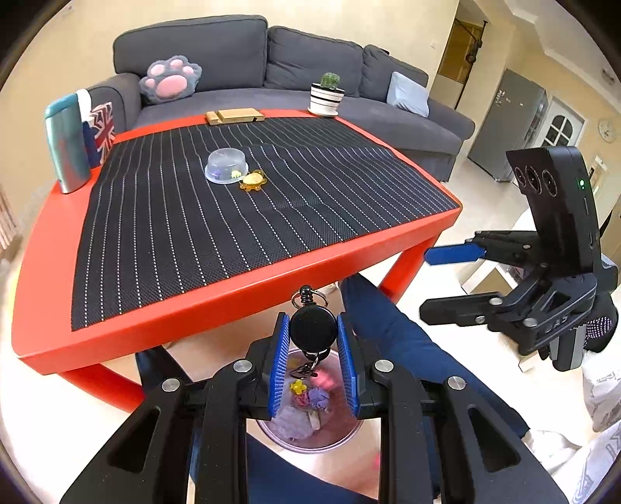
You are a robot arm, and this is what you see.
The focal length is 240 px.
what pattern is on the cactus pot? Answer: black and white stripes
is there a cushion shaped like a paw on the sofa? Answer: yes, there's a paw-shaped cushion on the left side of the sofa.
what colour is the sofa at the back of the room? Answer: the sofa is dark grey.
Range to the potted cactus @ 327,95? Answer: Around 524 millimetres.
Of the surface at 287,78 and the surface at 158,116, which one is farther from the camera? Answer: The surface at 287,78.
I'm trying to figure out if the spot @ 235,116 or the black round badge reel @ 312,328 is closer to the camera. Which? Answer: The black round badge reel.
Is the black striped mat @ 232,216 less than 200 millimetres from the camera? Write 1 for yes and 0 for no. Answer: 0
